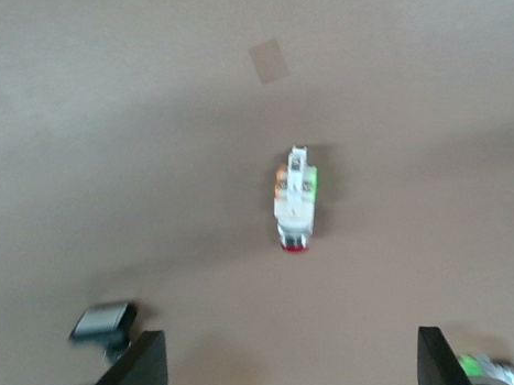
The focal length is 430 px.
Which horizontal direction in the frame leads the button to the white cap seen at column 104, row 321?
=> left
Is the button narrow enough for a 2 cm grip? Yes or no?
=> no
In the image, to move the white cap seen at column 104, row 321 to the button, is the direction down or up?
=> up
